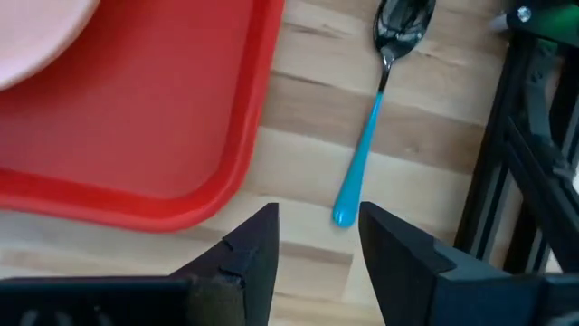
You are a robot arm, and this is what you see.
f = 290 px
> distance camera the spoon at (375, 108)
Approximately 24.1 centimeters
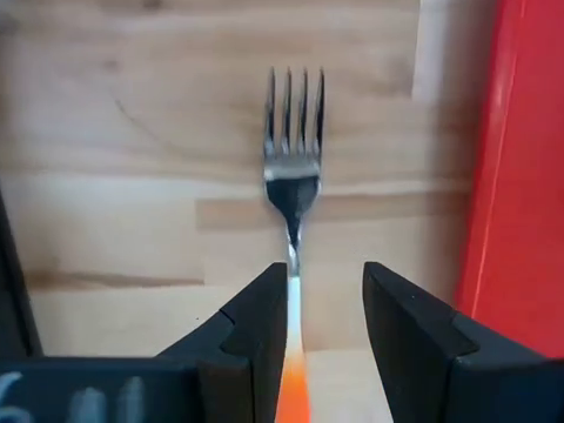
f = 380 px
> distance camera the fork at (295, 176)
Approximately 17.6 centimeters
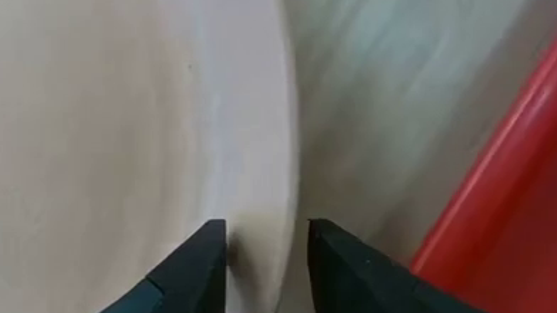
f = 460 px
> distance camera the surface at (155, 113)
Approximately 11.8 centimeters
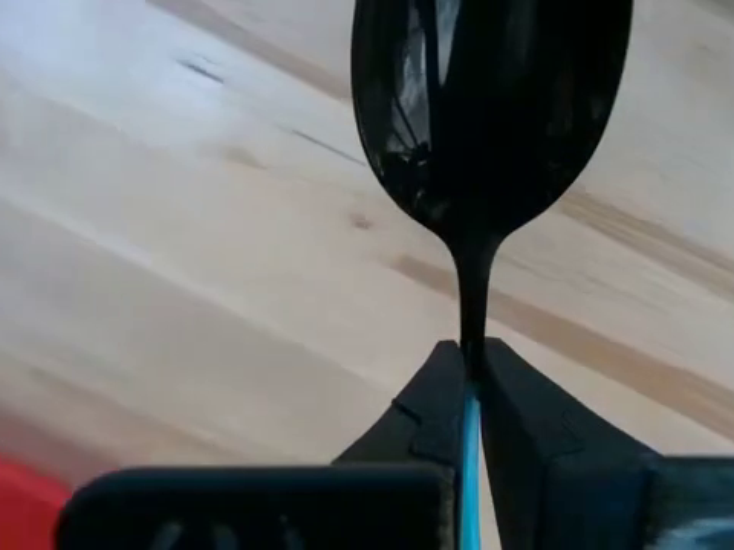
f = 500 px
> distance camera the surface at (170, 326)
Approximately 20.0 centimeters
